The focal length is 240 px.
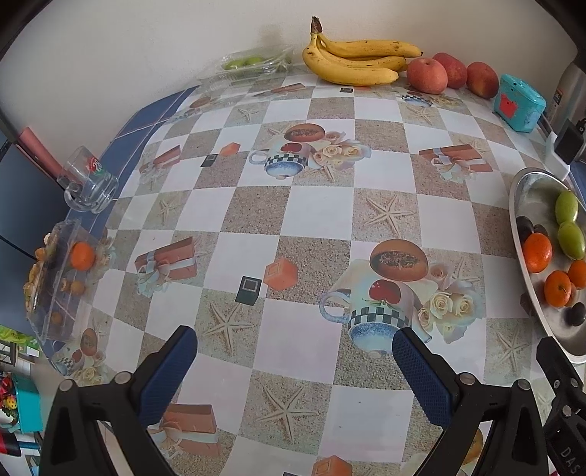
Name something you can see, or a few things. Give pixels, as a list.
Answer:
- clear snack box [62,272]
- glass mug [89,180]

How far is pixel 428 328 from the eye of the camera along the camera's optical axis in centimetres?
15.5

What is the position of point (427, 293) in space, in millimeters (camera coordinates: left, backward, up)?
(-111, -168, -43)

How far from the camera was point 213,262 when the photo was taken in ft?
0.728

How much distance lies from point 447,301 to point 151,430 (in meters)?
0.304

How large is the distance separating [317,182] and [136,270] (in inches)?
9.27

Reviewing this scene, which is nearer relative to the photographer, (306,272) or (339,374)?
(339,374)

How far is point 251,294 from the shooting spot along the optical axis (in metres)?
0.198

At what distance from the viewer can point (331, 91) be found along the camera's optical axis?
1.072ft

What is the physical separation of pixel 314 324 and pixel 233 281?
0.270 ft

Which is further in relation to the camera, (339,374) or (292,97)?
(292,97)

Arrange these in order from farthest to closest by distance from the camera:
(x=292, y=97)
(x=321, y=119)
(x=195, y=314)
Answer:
(x=292, y=97) > (x=321, y=119) > (x=195, y=314)

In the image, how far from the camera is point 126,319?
0.698ft

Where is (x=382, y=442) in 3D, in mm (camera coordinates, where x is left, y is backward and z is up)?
(-68, -118, -151)

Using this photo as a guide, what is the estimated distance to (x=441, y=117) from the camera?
0.262 meters

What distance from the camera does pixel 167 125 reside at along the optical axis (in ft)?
1.276

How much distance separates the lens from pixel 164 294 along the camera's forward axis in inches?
8.53

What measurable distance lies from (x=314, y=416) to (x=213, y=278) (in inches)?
5.95
